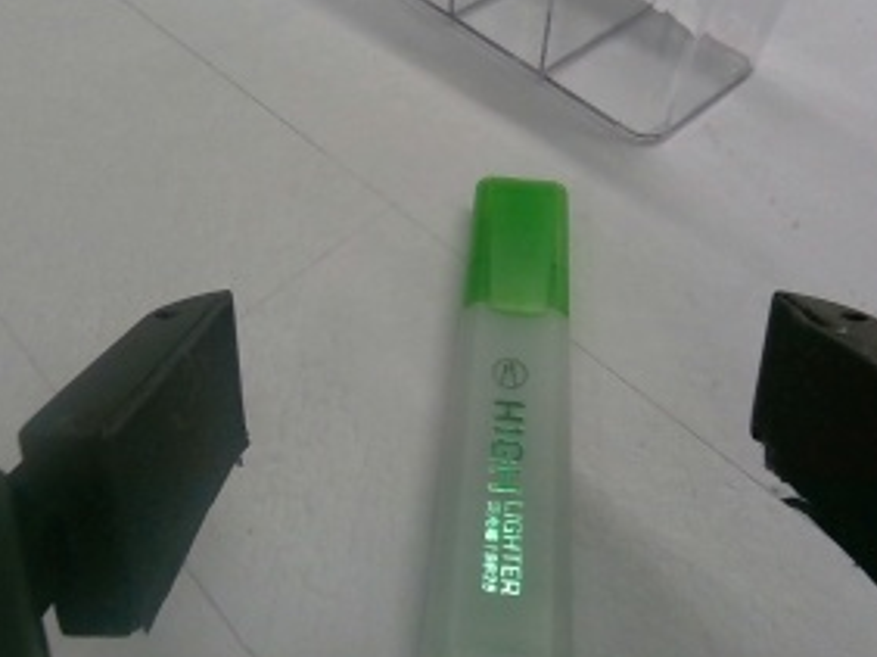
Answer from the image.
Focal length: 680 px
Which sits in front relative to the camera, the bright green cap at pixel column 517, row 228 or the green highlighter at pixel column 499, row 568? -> The green highlighter
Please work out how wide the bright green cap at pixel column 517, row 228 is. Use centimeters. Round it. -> 2 cm
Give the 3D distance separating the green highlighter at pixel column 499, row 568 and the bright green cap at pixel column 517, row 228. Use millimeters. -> 78 mm
